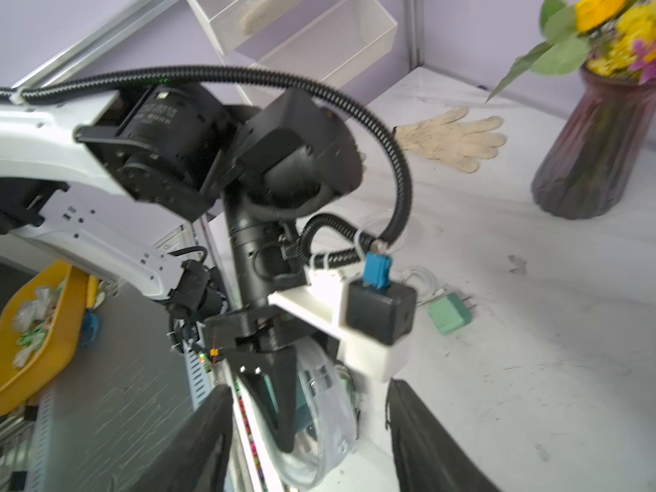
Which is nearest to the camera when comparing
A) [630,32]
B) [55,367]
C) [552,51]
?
[630,32]

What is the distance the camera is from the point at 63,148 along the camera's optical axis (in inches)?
6.66

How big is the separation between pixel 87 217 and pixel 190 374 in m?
0.32

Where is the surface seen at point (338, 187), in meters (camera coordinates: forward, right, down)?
(0.169, 0.005, -0.033)

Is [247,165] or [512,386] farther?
[512,386]

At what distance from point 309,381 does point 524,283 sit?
1.237 feet

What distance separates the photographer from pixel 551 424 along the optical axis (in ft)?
1.12

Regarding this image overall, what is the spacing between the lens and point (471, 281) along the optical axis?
1.468 feet

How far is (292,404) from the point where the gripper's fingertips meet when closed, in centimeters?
11.8

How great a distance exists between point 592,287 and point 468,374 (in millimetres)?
199

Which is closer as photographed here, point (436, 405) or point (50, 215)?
point (50, 215)

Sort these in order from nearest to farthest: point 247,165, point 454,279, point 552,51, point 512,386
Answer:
point 247,165
point 552,51
point 512,386
point 454,279

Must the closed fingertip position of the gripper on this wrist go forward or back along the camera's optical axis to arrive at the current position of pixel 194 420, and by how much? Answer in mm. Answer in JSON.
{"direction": "back", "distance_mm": 21}

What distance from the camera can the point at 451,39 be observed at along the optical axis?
679 millimetres

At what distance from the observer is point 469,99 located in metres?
0.65

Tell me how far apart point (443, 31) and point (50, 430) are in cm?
121.8

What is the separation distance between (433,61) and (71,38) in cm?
80.5

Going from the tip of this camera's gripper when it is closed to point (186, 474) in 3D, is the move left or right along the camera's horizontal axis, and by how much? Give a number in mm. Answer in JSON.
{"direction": "left", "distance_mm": 26}

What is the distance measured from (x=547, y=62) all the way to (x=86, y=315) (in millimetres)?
978

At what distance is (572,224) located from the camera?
1.465ft

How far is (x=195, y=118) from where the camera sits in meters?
0.18

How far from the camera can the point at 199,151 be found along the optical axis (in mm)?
183

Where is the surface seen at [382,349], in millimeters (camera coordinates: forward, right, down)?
(149, 28, 51)

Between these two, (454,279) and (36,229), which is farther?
(454,279)

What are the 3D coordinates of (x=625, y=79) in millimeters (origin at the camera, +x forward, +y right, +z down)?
(287, 287, -150)

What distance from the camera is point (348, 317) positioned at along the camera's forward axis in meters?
0.16

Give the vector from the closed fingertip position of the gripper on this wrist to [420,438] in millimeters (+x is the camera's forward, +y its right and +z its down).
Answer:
(-23, 30, -3)
